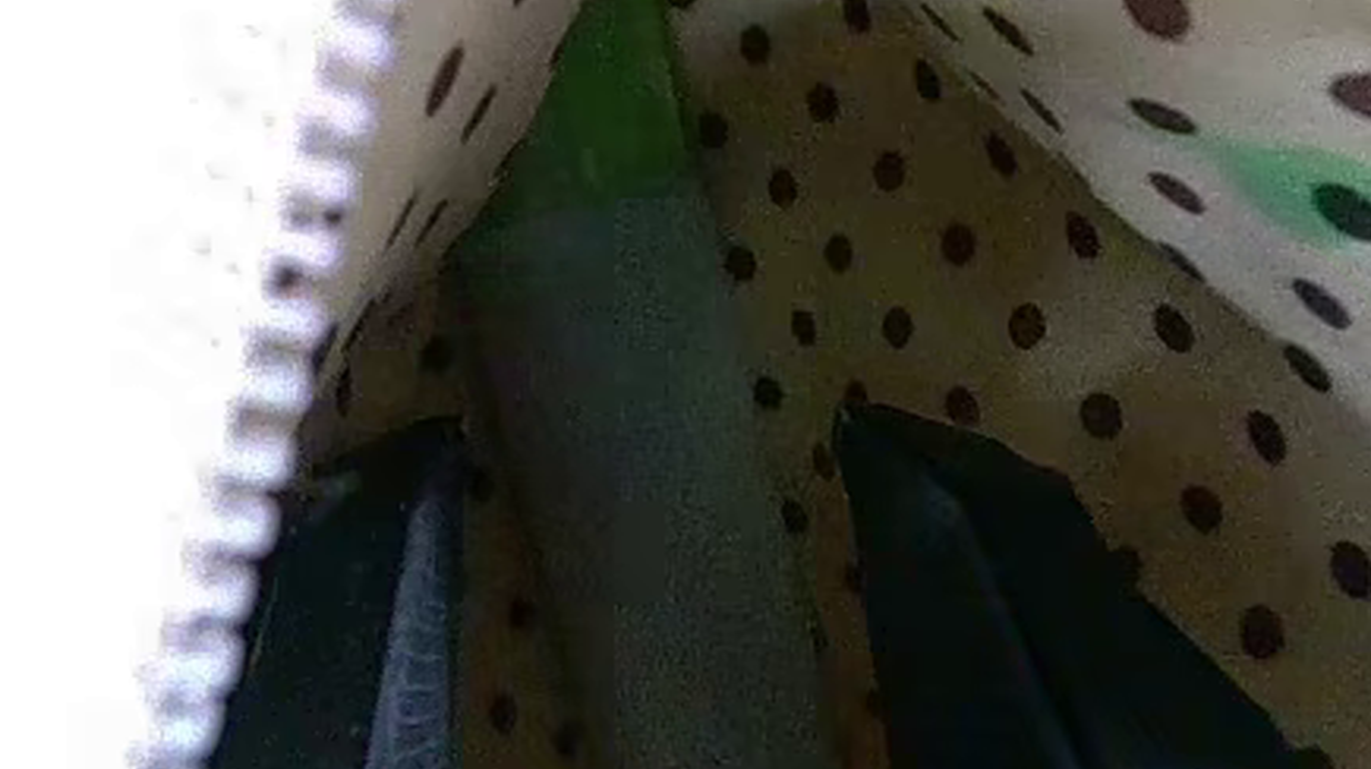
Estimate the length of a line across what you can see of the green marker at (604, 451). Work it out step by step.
Actual size ≈ 2.2 cm
Endpoints: (504, 474), (750, 419)
Apparent size = sqrt((750 - 504)^2 + (474 - 419)^2) = 252 px
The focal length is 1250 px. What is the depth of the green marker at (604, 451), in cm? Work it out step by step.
Depth = focal length * actual size / apparent size = 1250 * 2.2 / 252 = 10.9 cm
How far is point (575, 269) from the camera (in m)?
0.105
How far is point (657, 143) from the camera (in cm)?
10.7
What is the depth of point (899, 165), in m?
0.105
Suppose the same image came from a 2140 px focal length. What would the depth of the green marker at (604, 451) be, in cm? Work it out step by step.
Depth = focal length * actual size / apparent size = 2140 * 2.2 / 252 = 18.7 cm
